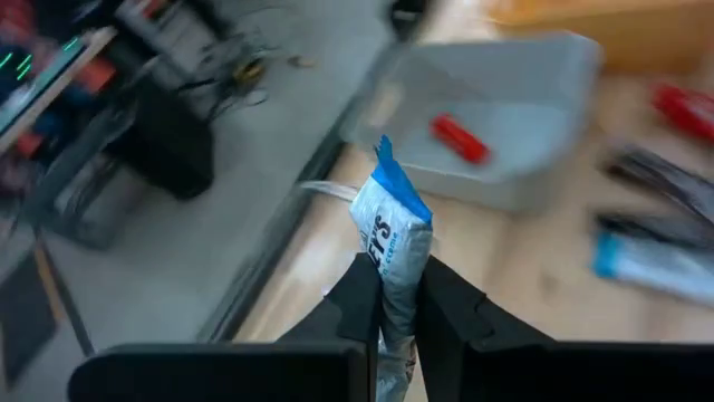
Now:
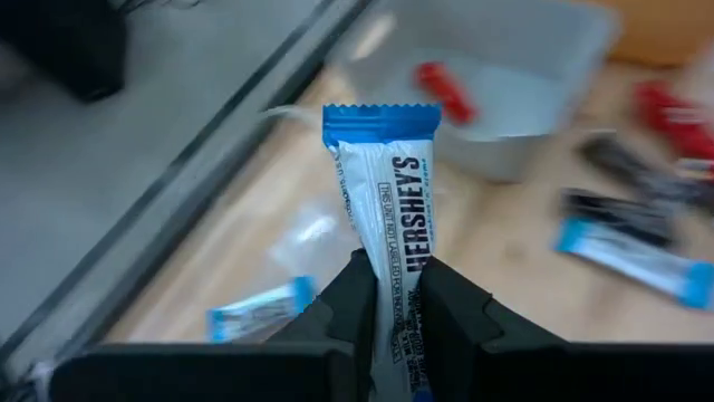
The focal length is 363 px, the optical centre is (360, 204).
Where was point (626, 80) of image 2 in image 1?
[639, 87]
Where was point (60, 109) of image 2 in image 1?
[167, 211]
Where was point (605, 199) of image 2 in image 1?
[635, 213]
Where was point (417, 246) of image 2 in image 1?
moved
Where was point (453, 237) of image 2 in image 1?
[483, 276]
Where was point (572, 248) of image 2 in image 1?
[610, 269]
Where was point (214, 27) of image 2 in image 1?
[278, 116]
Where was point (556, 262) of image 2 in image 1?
[592, 288]
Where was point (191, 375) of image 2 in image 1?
on the gripper
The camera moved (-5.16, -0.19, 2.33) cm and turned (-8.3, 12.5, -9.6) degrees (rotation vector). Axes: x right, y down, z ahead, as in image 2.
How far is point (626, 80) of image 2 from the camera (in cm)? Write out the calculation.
Same point in image 1: (639, 87)
Lens distortion: small
Without the rotation = (639, 87) rotated by (8.3, -12.5, 9.6) degrees = (556, 85)
Disparity in x = 556 - 626 = -70 px
Pixels from centre = 556 - 360 = 196 px
Depth = (focal length * move right - pixels from centre * move ahead) / disparity = (363 * (-5.16) - 196 * 2.33) / (-70) = (-1873.08 - 456.68) / (-70) = -2329.76 / (-70) = 33.3 cm
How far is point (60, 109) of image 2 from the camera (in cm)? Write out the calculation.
Same point in image 1: (167, 211)
Lens distortion: small
Without the rotation = (167, 211) rotated by (8.3, -12.5, 9.6) degrees = (53, 109)
Disparity in x = 53 - 60 = -7 px, too small to triangulate
Estimated depth ~ 209.2 cm
